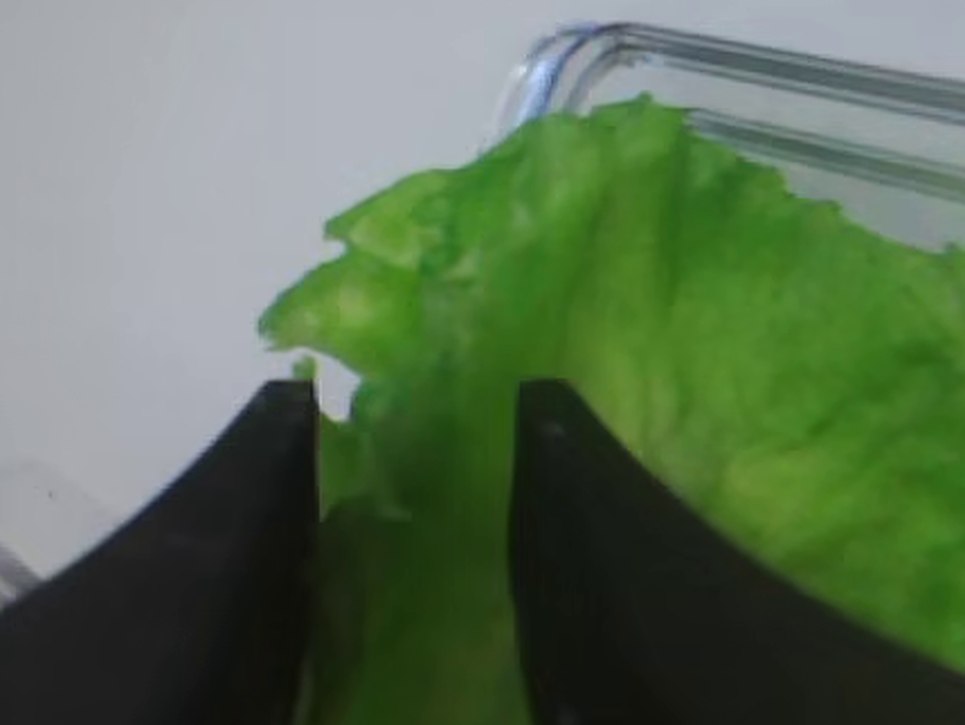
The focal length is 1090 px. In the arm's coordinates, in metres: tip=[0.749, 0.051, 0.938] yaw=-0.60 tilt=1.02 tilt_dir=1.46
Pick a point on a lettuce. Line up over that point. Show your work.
Lettuce: at (750, 408)
Spot straight below the gripper: (413, 461)
Error right in the image ≈ 0.024 m
Error up in the image ≈ 0.013 m
Image right, in the arm's axes = (cos(yaw), sin(yaw)) = (cos(-0.60), sin(-0.60)) = (0.825, -0.565)
Image up, in the arm's axes = (-sin(yaw), cos(yaw)) = (0.565, 0.825)
Move = error right × image right + error up × image up = 0.024 × (0.825, -0.565) + 0.013 × (0.565, 0.825) = (0.027, -0.003) m
Target = tip + move = (0.749, 0.051) + (0.027, -0.003) = (0.776, 0.048) m
Distance to move = √(0.027² + (-0.003)²) = 0.027 m
Lined up already (within 0.02 m)? 0.027 ≥ 0.02, so no
